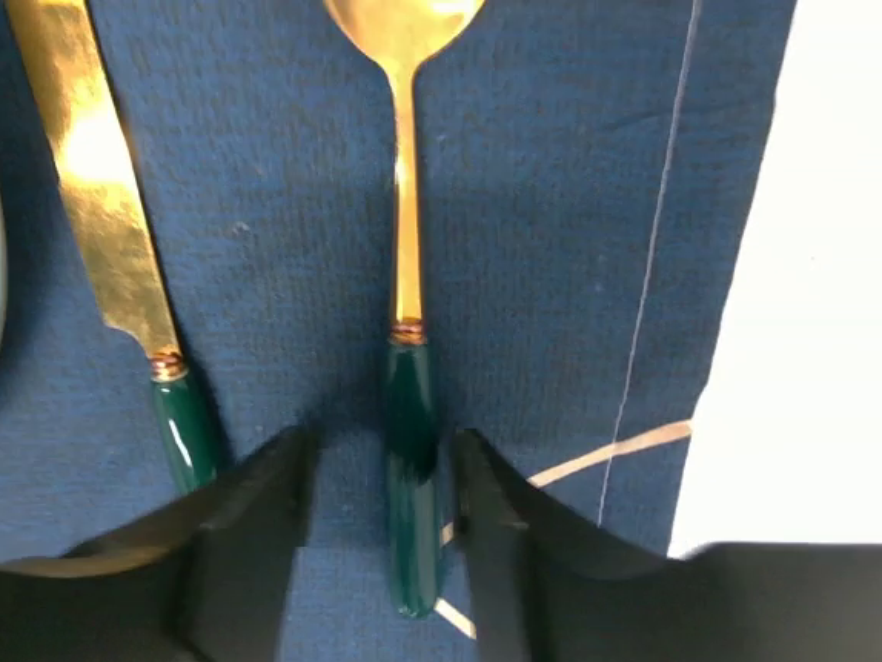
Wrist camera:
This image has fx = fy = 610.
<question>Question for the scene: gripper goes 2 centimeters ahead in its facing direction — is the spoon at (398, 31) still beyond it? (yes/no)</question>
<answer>yes</answer>
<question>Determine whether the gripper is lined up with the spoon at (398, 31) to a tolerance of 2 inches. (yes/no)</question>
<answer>no</answer>
